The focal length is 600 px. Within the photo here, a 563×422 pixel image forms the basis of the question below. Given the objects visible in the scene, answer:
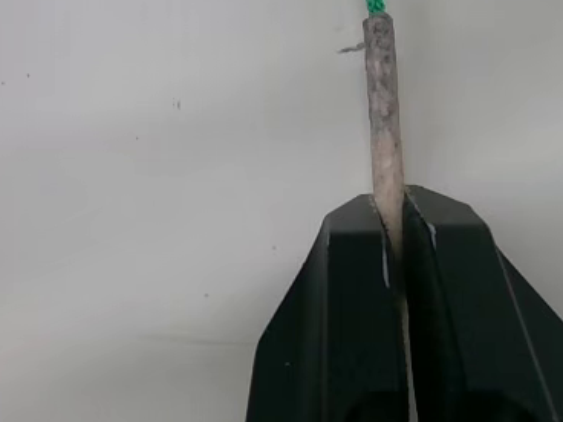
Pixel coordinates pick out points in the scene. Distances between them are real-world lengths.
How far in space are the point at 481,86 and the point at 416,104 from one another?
0.039 feet

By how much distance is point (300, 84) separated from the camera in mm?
106

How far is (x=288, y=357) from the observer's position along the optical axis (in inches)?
2.68

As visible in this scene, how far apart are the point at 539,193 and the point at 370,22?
4.0 cm

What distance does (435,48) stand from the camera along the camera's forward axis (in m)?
0.102

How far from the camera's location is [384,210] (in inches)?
3.52

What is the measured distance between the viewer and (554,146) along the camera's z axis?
0.321 feet

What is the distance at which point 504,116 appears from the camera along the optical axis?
99 mm

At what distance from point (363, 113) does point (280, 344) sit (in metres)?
0.049

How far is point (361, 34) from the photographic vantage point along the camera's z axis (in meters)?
0.106

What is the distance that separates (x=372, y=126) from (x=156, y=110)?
4.0 centimetres

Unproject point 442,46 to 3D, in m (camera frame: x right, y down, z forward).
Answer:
(0.028, -0.029, 0.102)

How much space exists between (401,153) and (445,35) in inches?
0.99

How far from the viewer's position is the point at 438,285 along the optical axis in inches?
2.70

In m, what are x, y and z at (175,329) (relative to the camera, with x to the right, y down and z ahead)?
(-0.017, 0.019, 0.100)

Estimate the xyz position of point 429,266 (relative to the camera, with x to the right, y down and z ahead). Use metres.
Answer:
(0.018, 0.007, 0.073)

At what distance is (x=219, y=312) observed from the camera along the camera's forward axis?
0.100m
